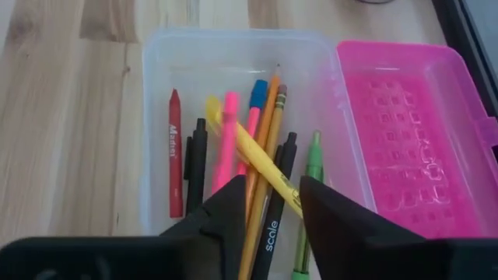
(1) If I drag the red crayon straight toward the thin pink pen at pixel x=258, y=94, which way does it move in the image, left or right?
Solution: right
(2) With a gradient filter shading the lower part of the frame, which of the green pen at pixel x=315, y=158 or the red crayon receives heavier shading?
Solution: the green pen
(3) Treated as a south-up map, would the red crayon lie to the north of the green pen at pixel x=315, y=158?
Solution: no
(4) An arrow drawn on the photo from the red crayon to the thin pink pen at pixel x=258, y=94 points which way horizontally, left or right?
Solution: right
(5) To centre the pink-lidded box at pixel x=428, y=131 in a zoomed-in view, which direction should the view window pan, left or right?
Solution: right
